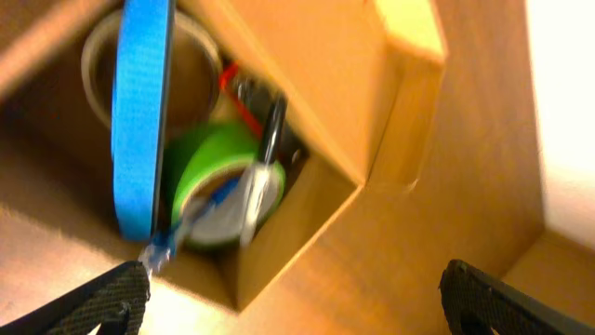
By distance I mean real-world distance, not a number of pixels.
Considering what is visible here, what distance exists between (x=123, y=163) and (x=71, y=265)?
0.15 m

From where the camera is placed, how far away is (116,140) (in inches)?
6.20

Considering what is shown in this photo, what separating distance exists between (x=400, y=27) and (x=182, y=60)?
7.14 inches

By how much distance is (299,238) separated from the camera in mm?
228

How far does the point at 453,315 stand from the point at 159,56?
166 millimetres

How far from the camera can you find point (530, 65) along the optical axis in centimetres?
44.4

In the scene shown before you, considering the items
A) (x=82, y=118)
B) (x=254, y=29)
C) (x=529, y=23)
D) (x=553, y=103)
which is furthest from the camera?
(x=553, y=103)

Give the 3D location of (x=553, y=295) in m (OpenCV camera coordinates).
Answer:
(0.563, 0.280, 0.659)

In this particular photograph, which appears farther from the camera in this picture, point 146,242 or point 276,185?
point 276,185

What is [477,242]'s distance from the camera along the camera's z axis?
59.1 centimetres

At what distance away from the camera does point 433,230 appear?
49.6cm

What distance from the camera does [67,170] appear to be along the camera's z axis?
0.19 m

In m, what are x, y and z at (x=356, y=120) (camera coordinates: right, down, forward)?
(0.042, -0.035, 0.220)

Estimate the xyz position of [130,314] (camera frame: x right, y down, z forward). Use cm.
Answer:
(-4.8, 4.2, 8.5)

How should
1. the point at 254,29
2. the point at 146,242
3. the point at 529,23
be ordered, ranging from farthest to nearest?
the point at 529,23 > the point at 146,242 > the point at 254,29

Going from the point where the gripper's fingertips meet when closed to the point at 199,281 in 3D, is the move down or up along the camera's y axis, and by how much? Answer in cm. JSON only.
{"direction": "down", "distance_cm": 4.6}

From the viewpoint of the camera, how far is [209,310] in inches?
13.38

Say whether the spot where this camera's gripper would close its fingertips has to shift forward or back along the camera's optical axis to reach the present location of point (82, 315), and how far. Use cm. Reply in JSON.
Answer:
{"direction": "back", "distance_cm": 2.8}

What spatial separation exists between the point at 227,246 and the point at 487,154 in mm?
439

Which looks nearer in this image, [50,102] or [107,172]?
[50,102]

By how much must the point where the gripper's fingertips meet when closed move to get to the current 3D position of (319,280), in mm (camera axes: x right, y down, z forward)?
(30, 118, 314)

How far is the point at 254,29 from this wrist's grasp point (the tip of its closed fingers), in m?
0.12

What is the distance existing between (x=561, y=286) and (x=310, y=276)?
2.095 feet

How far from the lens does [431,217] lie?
478 millimetres

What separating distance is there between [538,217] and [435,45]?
25.60 inches

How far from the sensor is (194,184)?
0.19 metres
